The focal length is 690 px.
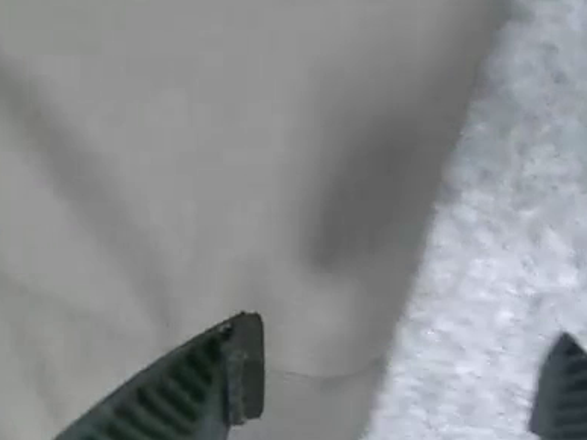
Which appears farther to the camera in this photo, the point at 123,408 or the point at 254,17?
the point at 254,17

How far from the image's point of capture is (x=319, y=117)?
0.158 m

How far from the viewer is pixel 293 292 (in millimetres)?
174

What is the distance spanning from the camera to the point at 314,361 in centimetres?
18.2

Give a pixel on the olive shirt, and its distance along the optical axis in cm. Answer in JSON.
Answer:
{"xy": [113, 166], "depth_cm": 16.6}

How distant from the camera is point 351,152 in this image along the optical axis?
16.1 centimetres

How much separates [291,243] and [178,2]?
6.2cm

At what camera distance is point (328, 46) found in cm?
15.4

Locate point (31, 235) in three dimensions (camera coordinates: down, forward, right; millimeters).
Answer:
(4, 175, -67)

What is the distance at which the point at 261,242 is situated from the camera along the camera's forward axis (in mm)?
169

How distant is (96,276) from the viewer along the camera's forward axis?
178mm

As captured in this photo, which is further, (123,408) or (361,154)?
(361,154)

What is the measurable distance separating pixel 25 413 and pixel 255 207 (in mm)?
92

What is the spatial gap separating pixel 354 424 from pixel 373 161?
2.96 inches

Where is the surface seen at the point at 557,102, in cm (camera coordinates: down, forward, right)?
(-2.7, 15.9, 6.1)

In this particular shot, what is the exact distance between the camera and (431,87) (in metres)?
0.158

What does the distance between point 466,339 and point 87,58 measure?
117 millimetres
